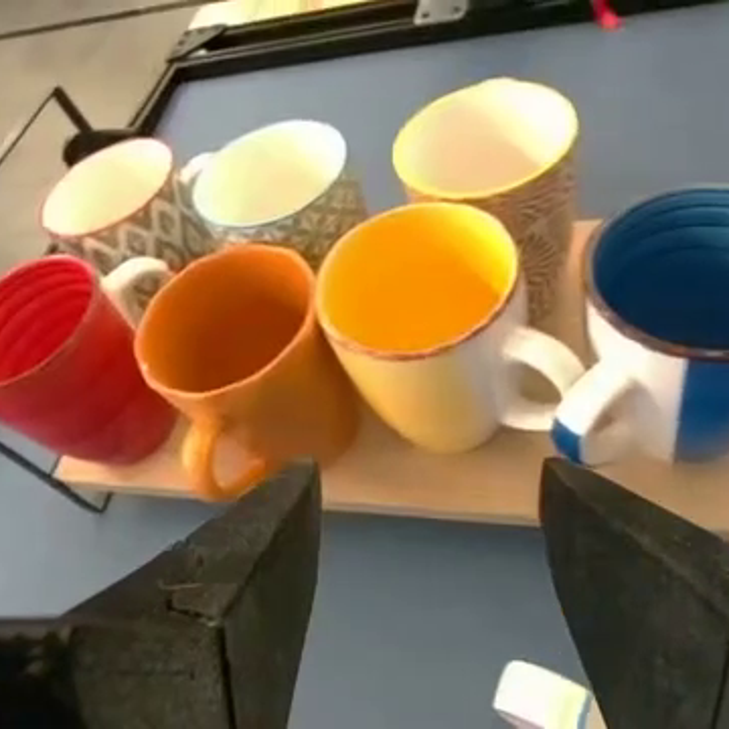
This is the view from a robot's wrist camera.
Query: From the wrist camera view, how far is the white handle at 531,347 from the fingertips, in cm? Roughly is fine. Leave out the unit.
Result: 15
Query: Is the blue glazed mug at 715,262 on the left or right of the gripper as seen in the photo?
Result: right
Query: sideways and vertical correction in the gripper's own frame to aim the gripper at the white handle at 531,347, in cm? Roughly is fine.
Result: right: 5, down: 2
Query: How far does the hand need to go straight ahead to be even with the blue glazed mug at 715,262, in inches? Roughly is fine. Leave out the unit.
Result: 7
